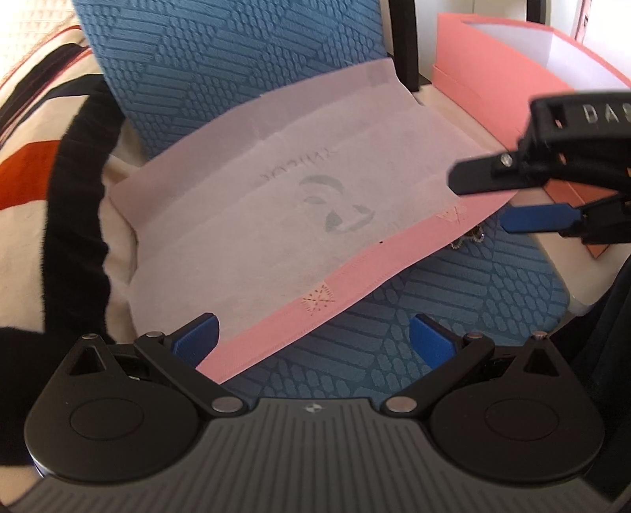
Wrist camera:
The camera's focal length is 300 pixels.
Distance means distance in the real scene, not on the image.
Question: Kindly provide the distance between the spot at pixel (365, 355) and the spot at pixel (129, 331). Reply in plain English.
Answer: They're about 210 mm apart.

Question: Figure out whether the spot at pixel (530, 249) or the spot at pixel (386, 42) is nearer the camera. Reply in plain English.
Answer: Going with the spot at pixel (530, 249).

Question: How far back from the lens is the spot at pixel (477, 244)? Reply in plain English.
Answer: Roughly 225 mm.

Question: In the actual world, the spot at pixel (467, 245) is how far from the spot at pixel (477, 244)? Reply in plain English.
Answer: Estimated: 10 mm.

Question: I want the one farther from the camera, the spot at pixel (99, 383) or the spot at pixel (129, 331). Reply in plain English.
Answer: The spot at pixel (129, 331) lies farther out.

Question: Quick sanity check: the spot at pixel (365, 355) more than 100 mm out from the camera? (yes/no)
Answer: yes

